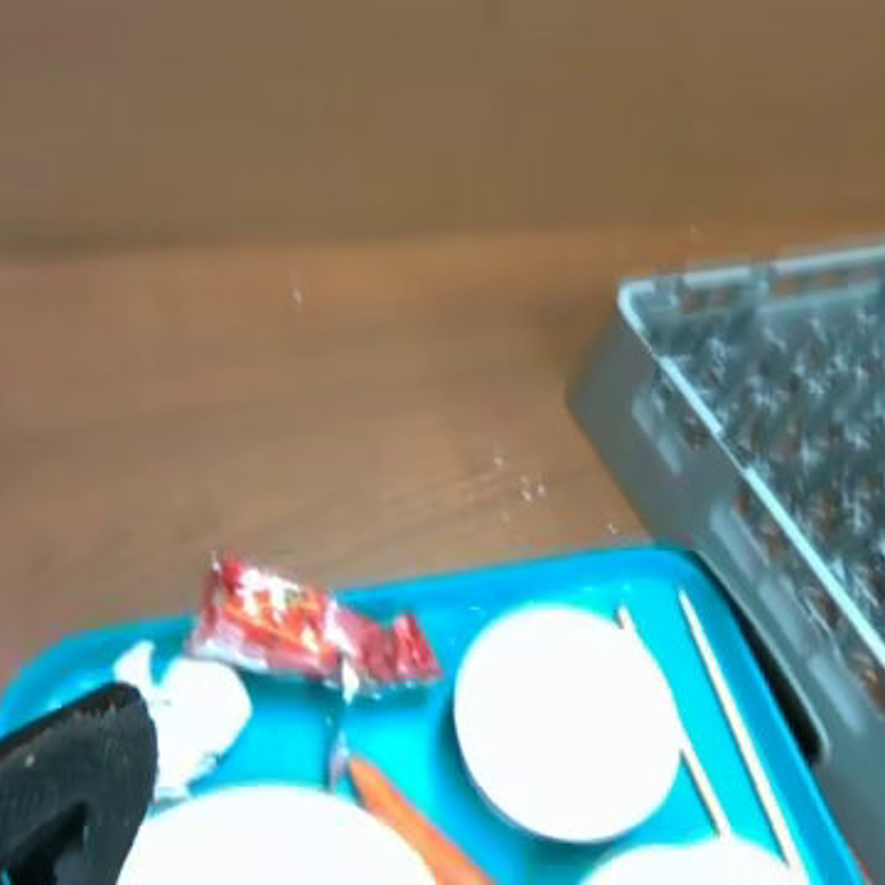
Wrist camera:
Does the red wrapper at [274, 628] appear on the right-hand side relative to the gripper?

No.

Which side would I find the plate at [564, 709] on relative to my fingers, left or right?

Right.

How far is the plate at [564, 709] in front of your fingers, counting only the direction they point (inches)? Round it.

10 in.

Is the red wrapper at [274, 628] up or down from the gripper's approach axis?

Down.

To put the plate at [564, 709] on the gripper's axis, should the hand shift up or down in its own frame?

Down.

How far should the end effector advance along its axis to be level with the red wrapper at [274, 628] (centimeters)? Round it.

26 cm.

